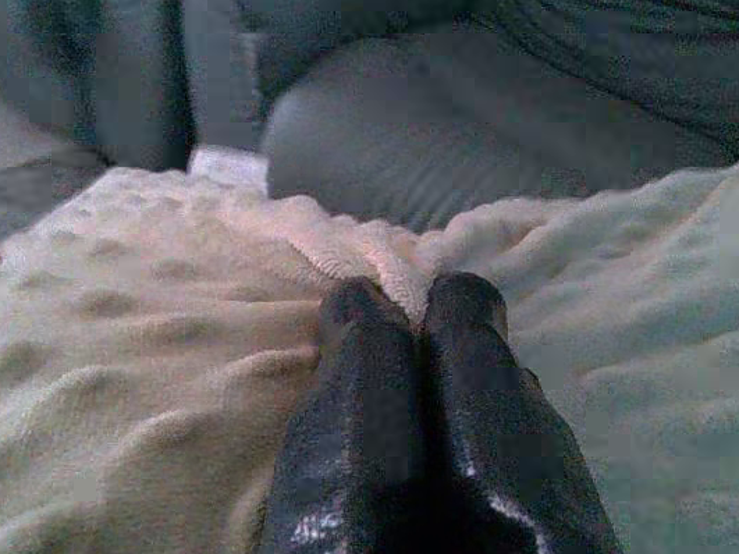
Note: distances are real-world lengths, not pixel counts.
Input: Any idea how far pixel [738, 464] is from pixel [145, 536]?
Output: approx 3.4 in
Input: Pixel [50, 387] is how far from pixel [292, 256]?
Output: Just about 2.3 in.
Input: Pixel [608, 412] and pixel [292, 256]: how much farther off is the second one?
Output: Roughly 1.2 in.
